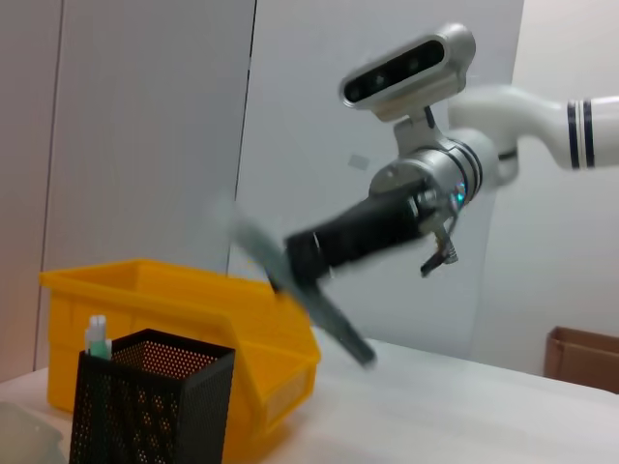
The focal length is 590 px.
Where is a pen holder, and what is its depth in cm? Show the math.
Location: (156, 400)
Edge pixels: (75, 393), (228, 406)
Size in the image = sqrt((228 - 75)^2 + (406 - 393)^2) = 154 px
Real size ≈ 9.6 cm
Depth = focal length * real size / size in the image = 590 * 9.6 / 154 = 36.8 cm
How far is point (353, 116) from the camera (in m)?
0.90
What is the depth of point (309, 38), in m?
0.91
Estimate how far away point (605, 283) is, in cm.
251.1
